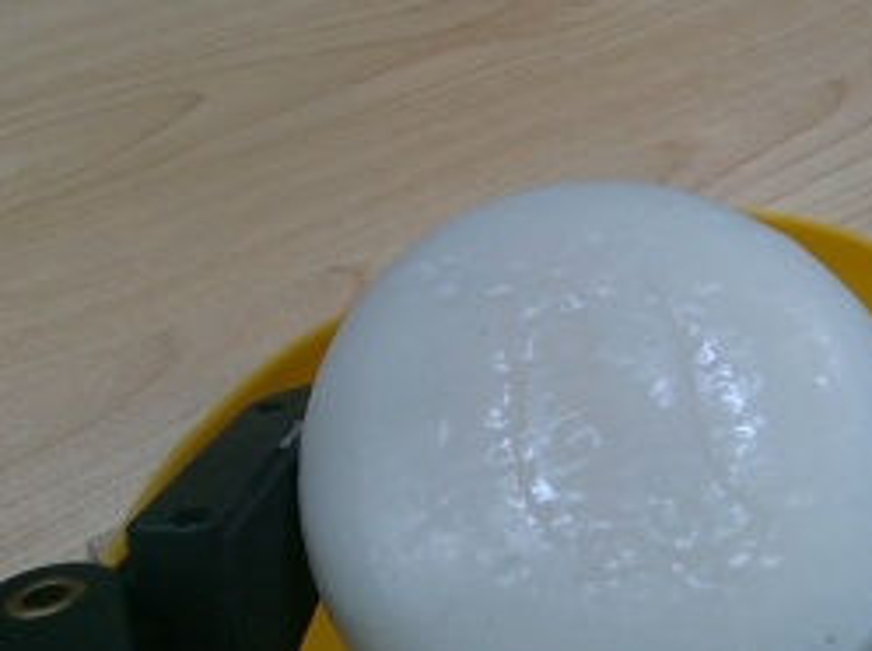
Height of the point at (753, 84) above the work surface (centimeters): 0.0
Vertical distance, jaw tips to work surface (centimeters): 4.2
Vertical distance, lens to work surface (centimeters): 15.0
